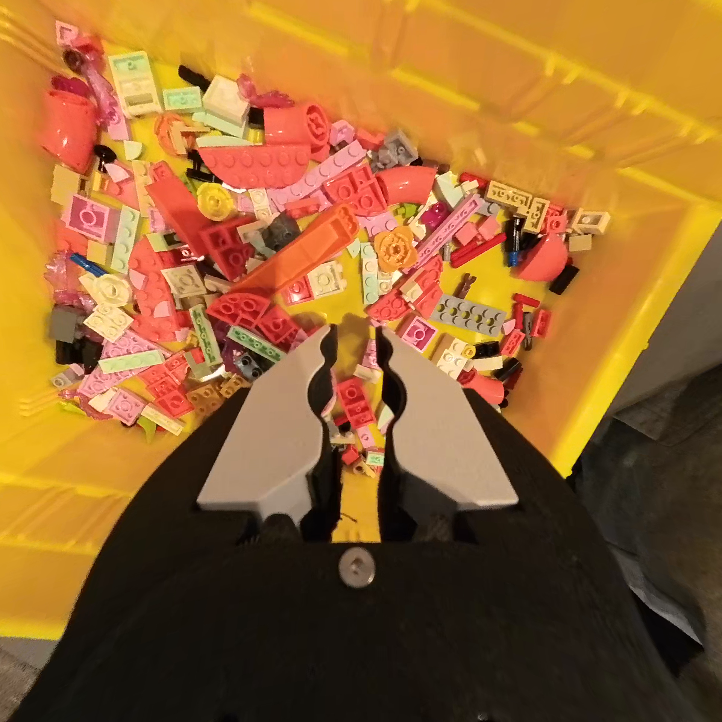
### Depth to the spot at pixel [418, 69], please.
Around 9.6 centimeters.

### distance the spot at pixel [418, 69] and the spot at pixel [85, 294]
Around 18.0 centimeters.

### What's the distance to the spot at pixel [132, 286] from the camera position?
Around 15.2 centimeters.

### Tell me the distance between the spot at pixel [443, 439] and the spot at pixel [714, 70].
Around 10.9 centimeters.

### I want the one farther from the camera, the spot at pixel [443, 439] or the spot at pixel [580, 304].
The spot at pixel [580, 304].

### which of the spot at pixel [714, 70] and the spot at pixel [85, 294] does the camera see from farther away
The spot at pixel [85, 294].

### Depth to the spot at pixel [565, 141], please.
Around 10.9 centimeters.

